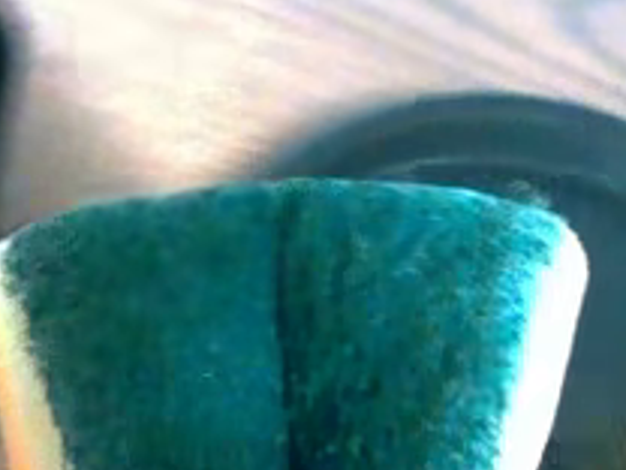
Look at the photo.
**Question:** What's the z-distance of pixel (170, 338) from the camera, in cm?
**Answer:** About 7.8 cm from the camera.

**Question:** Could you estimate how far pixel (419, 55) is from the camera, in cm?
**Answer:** The camera is 39.6 cm from pixel (419, 55).

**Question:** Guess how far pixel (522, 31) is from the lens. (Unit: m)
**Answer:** Approximately 0.432 m.

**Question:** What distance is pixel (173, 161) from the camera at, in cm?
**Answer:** Roughly 32.0 cm from the viewpoint.

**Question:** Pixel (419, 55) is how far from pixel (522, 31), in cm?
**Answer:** Roughly 6.2 cm.

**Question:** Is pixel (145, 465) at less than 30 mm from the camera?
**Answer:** No.

